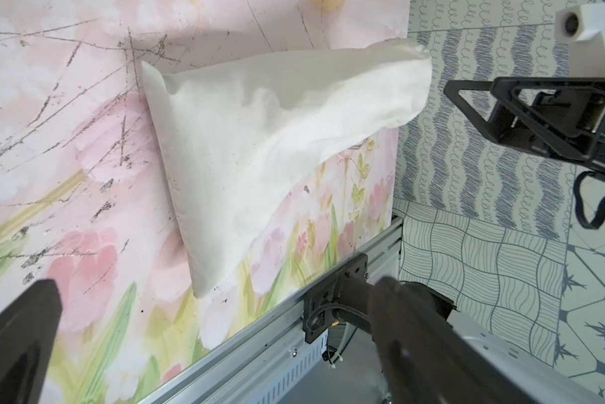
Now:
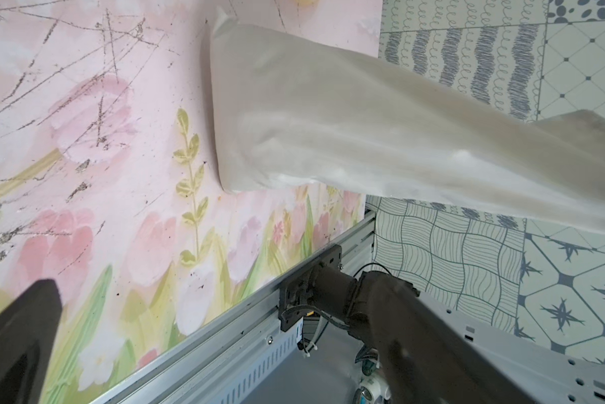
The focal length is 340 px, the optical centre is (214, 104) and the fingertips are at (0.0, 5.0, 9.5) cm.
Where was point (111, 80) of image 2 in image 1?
[133, 98]
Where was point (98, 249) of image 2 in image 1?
[122, 267]
